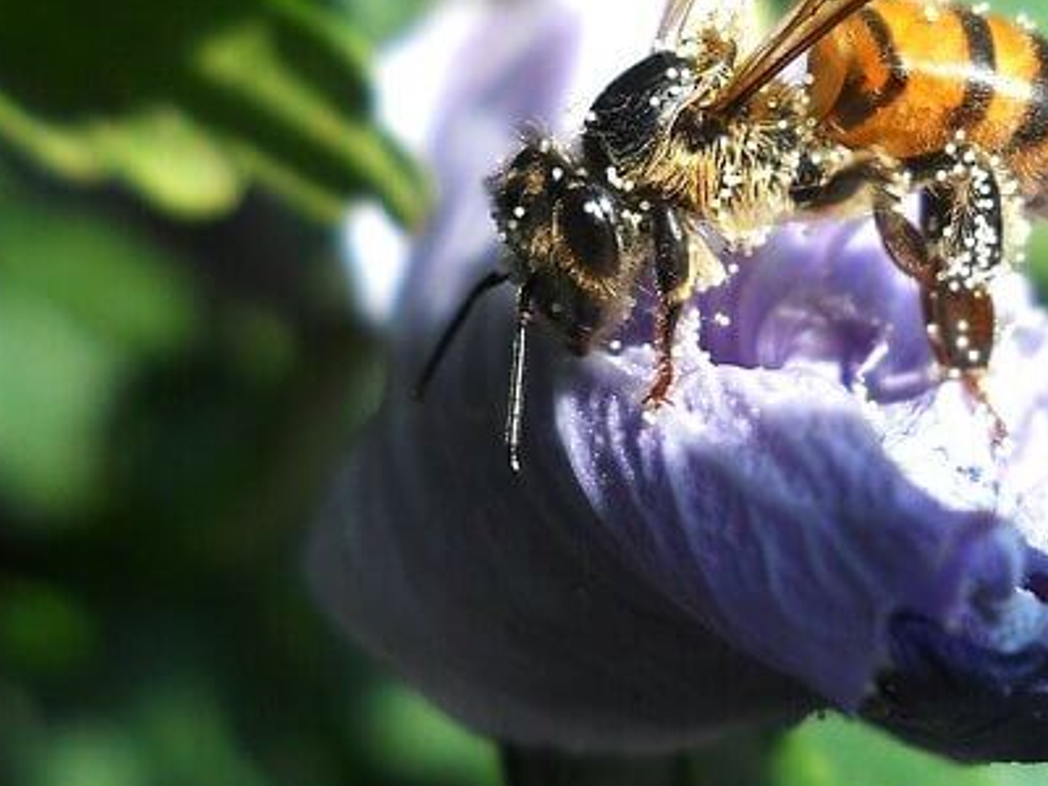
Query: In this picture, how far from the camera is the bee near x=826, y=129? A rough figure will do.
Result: roughly 7cm
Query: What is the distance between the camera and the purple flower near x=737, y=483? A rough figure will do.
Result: roughly 6cm
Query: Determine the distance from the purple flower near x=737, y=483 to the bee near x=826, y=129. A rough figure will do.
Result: roughly 1cm
